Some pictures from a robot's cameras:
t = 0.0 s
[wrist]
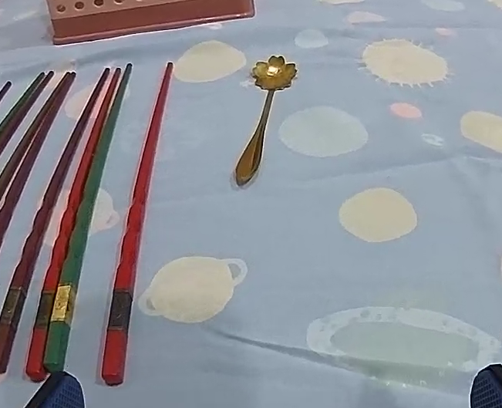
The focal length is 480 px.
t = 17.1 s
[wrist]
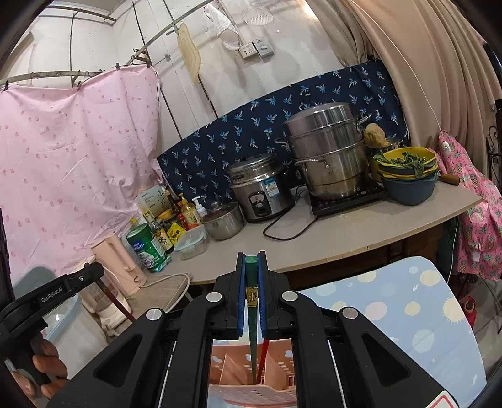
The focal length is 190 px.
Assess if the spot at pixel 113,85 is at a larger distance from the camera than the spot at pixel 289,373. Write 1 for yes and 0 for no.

1

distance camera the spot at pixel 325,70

Approximately 82.1 cm.

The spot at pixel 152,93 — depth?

97.3 cm.

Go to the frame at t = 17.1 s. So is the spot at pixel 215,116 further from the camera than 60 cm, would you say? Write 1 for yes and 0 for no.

1

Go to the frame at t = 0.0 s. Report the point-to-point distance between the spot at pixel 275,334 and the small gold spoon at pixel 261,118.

Approximately 14.4 cm.

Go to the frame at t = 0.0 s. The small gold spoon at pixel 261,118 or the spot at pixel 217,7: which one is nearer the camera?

The closer one is the small gold spoon at pixel 261,118.

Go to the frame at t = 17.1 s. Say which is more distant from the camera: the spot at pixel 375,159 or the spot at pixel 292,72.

The spot at pixel 292,72 is more distant.

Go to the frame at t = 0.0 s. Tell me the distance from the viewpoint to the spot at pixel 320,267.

It's about 19.6 cm away.

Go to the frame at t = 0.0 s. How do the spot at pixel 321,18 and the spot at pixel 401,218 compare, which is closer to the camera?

The spot at pixel 401,218 is nearer the lens.

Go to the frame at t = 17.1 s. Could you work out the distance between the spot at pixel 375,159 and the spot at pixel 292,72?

Somewhere around 69.7 cm.

